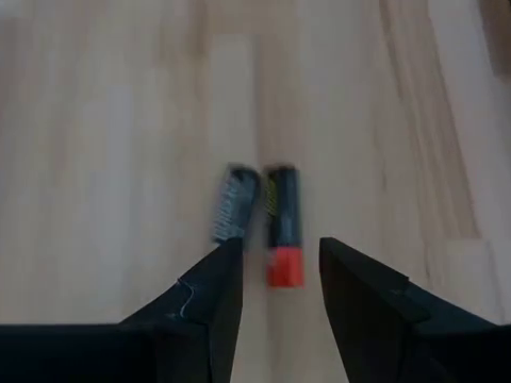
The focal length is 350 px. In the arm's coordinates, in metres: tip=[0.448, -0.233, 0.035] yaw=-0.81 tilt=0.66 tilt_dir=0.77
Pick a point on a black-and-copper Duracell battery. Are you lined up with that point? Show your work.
Black-and-copper Duracell battery: pixel (283, 267)
Spot straight below the gripper: (274, 260)
Gap right in the image: about 0.003 m
Gap up in the image: about -0.003 m
Image right, in the arm's axes = (cos(yaw), sin(yaw)) = (cos(-0.81), sin(-0.81)) = (0.689, -0.724)
Image up, in the arm's axes = (-sin(yaw), cos(yaw)) = (0.724, 0.689)
Move = gap right * image right + gap up * image up = 0.003 * (0.689, -0.724) + (-0.003) * (0.724, 0.689) = (0.000, -0.004) m
Goal = tip + move = (0.448, -0.233) + (0.000, -0.004) = (0.448, -0.237) m
Length of the move = sqrt(0.000^2 + (-0.004)^2) = 0.004 m
Lined up (within 0.02 m)? 0.004 < 0.02, so yes
